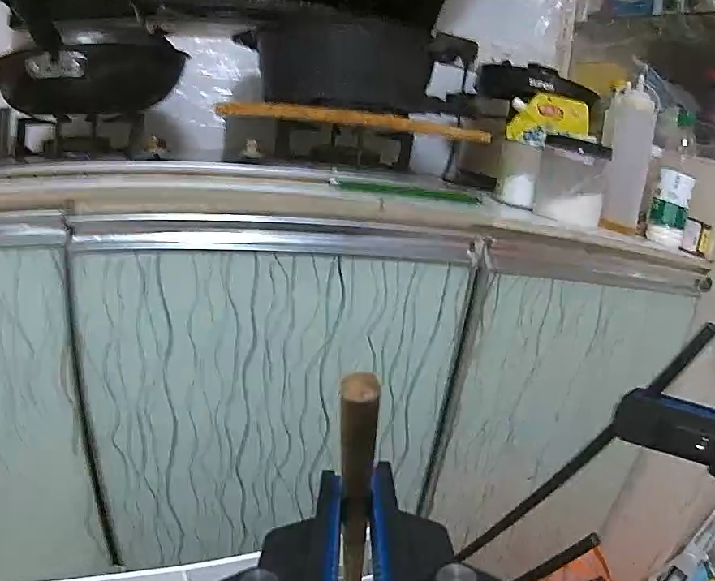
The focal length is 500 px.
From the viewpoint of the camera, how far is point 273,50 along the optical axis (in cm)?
71.3

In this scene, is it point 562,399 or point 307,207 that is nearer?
point 307,207

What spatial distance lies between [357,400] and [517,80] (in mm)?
907

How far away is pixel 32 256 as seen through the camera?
441 millimetres

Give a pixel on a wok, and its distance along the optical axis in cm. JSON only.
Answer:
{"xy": [91, 71], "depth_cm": 56.1}

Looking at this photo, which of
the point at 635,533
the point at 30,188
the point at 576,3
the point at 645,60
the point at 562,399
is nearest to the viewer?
the point at 30,188

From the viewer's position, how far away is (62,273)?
1.494 feet

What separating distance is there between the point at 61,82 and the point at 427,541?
71.0 cm

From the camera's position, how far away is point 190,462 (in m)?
0.562

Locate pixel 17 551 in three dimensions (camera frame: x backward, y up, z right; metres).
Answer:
(-0.535, -0.364, -0.509)

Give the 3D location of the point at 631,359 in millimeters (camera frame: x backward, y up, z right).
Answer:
(-673, -92, 417)

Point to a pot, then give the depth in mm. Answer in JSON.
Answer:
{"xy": [342, 63], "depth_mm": 679}

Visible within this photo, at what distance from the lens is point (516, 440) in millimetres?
656

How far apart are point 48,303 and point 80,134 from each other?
17.86 inches

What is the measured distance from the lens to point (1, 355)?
0.459 meters

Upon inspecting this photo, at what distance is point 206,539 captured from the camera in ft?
1.986

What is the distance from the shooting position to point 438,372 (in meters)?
0.600

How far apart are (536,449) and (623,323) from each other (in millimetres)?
226

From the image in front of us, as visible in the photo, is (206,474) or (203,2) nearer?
(206,474)

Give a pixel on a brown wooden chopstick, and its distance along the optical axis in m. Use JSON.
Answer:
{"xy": [360, 412], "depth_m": 0.087}
